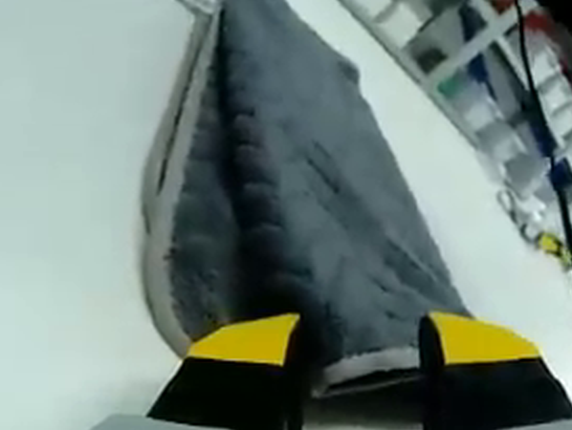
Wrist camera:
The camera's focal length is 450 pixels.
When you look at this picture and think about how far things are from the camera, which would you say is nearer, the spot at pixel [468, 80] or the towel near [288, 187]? The towel near [288, 187] is nearer the lens.
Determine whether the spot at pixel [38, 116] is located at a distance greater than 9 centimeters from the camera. yes
